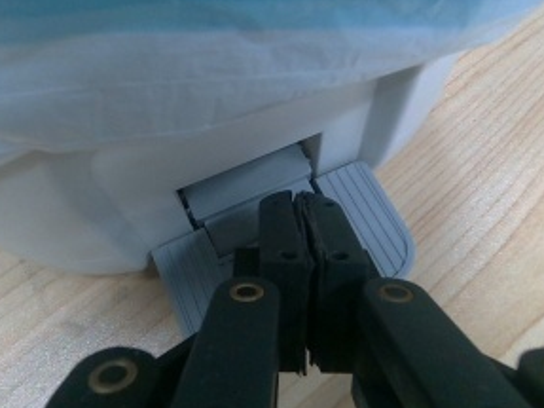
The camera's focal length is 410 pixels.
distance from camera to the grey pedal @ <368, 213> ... 122 millimeters
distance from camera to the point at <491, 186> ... 140 millimeters
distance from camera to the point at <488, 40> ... 67 millimeters
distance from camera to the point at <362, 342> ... 74 millimeters
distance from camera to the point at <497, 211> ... 137 millimeters
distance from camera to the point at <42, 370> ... 114 millimeters
